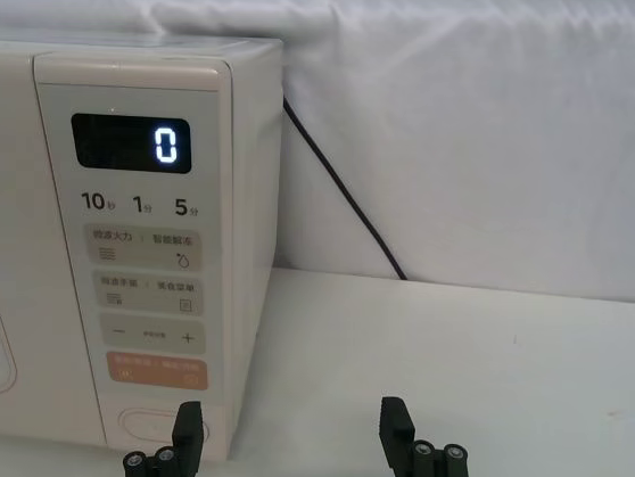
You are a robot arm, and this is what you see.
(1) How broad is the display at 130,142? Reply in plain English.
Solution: About 2.3 centimetres across.
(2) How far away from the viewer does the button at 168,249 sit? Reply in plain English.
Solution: Estimated at 21.7 centimetres.
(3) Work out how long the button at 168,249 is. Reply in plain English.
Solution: 5.7 centimetres.
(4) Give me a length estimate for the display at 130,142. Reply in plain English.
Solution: Maybe 5.2 centimetres.
